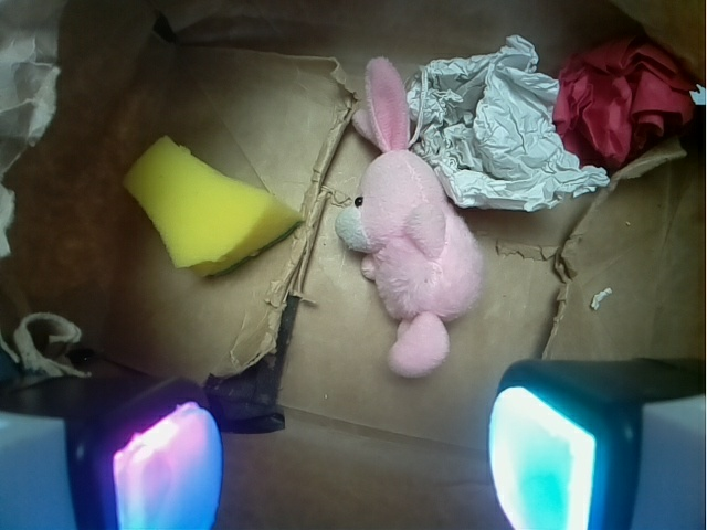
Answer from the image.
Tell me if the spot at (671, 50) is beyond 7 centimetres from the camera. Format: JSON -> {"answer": true}
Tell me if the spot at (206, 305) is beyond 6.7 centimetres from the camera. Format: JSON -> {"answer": true}
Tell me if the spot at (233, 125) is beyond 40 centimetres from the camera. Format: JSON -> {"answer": false}
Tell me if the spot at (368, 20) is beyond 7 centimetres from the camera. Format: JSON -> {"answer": true}
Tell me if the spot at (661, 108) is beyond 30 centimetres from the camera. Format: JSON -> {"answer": false}
